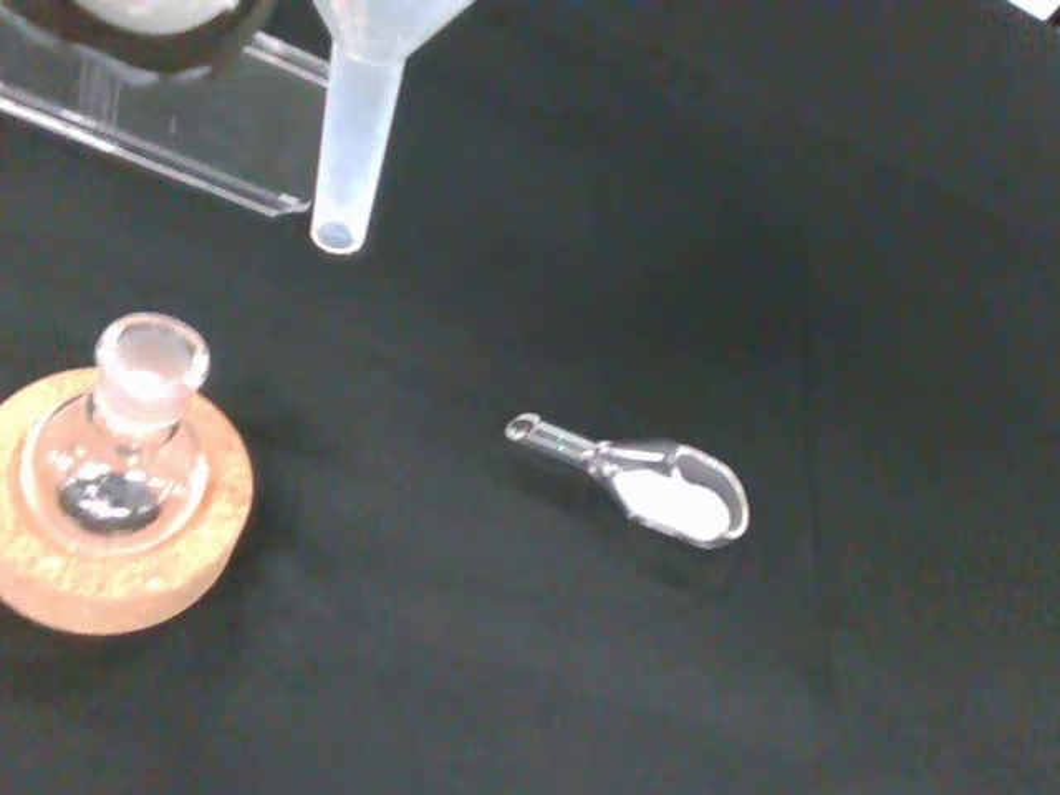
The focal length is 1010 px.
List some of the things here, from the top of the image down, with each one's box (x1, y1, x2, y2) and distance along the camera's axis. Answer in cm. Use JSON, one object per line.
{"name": "clear acrylic stand", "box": [0, 8, 328, 217], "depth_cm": 43.8}
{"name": "round-bottom glass flask", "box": [18, 313, 209, 555], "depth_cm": 28.6}
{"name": "glass weighing scoop", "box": [505, 414, 750, 548], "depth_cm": 42.2}
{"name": "white powder", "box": [613, 470, 732, 542], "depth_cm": 42.3}

